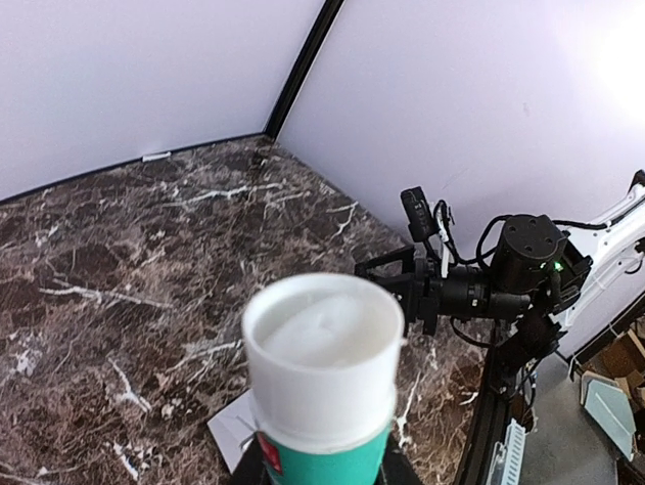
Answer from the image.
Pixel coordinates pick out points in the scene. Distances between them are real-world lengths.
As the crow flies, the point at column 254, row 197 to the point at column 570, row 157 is 25.8 inches.
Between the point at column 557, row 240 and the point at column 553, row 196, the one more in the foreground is the point at column 557, row 240.
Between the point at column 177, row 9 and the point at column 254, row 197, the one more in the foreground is the point at column 177, row 9.
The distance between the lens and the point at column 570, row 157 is 23.4 inches.
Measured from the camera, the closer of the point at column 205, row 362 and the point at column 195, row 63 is the point at column 205, row 362.
